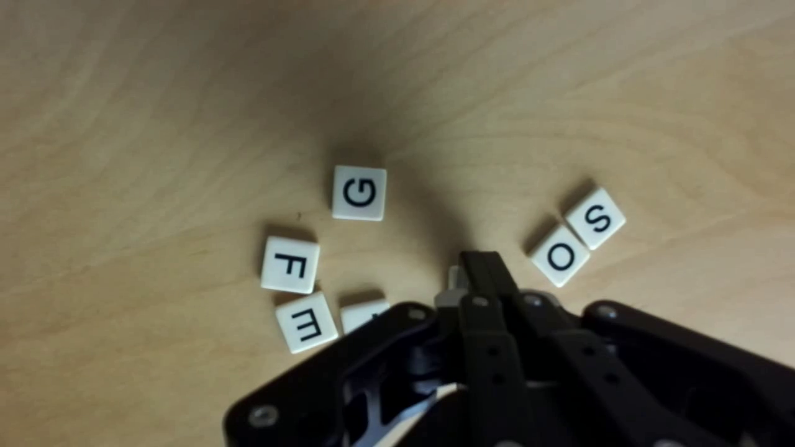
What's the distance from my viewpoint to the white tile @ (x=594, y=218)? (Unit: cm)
~17.5 cm

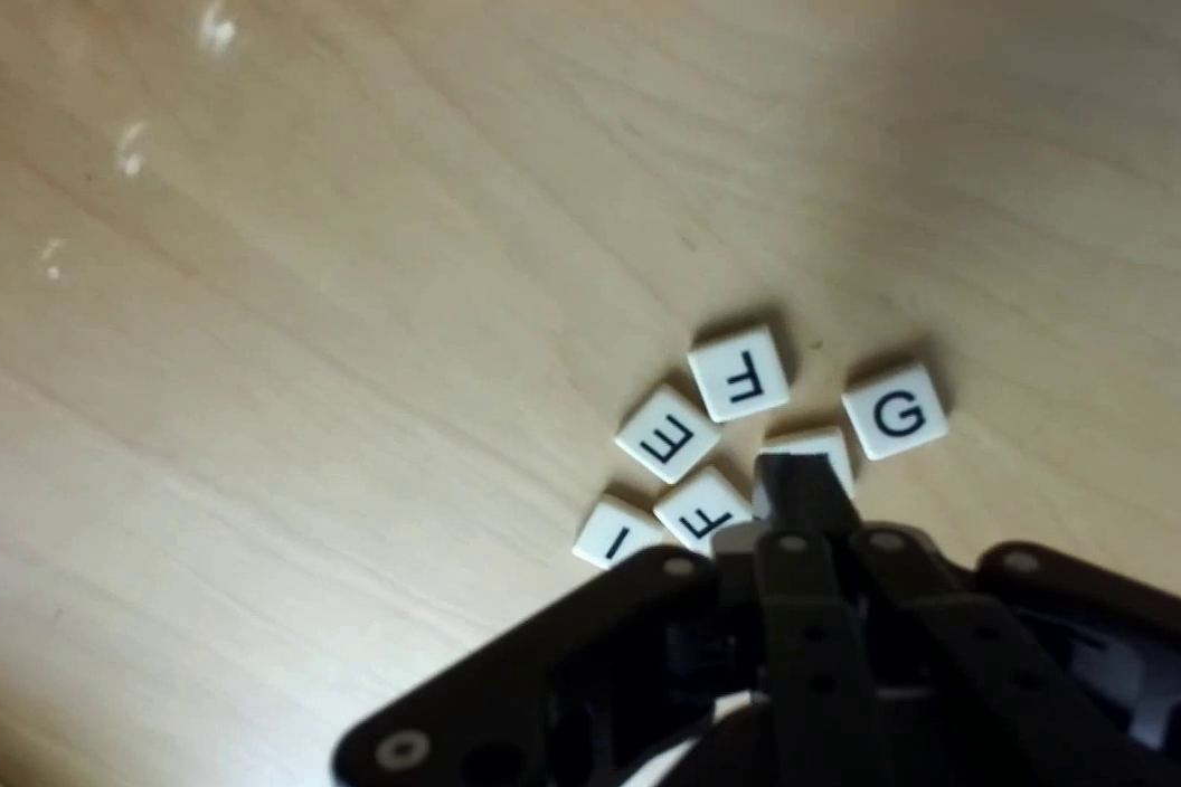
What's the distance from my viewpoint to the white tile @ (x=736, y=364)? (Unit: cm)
~17.9 cm

